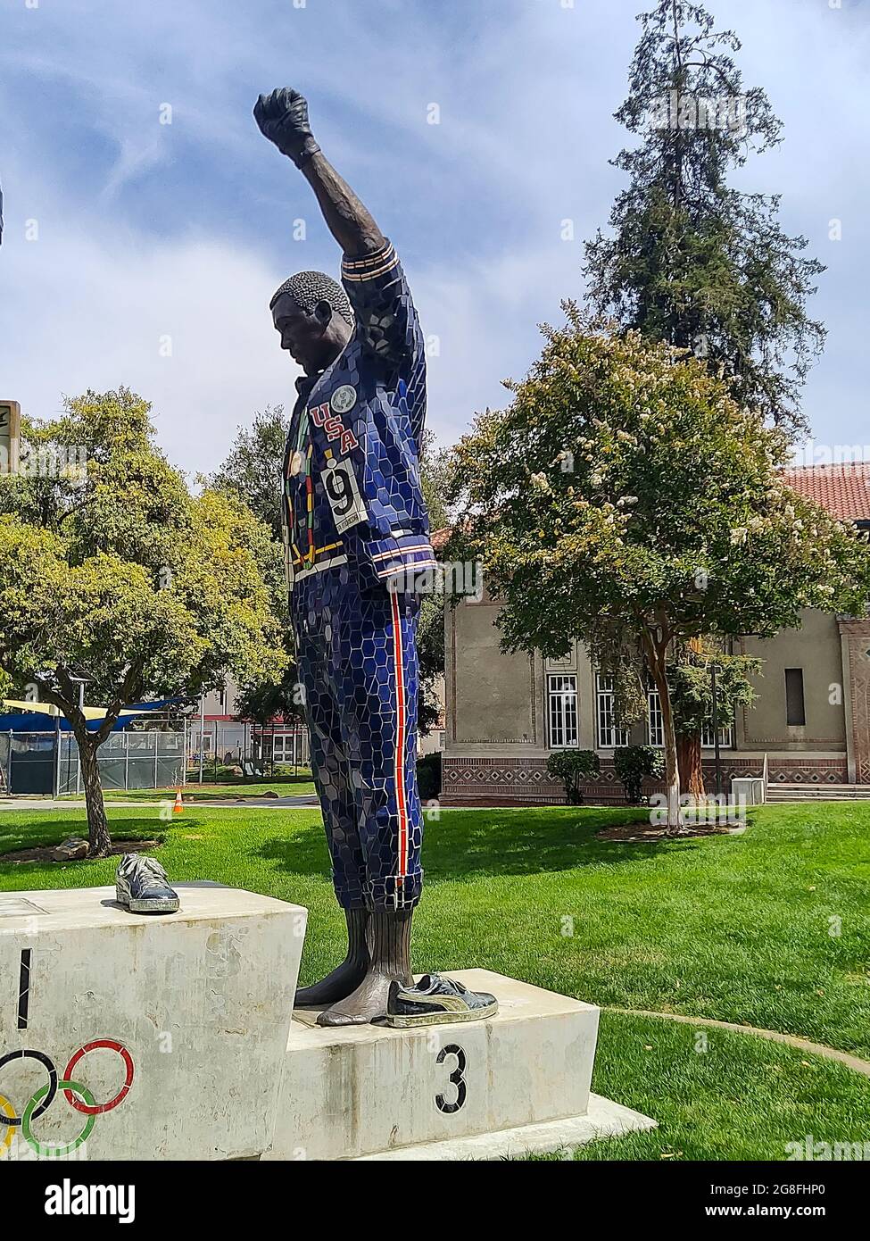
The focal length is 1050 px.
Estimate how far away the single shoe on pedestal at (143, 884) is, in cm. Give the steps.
Opposite edges: (115, 895), (178, 896)
Actual size ~ 20.9 cm
Size in the image = sqrt((178 - 115)**2 + (896 - 895)**2) = 63 px
Depth = focal length * actual size / size in the image = 1050 * 20.9 / 63 = 348.3 cm
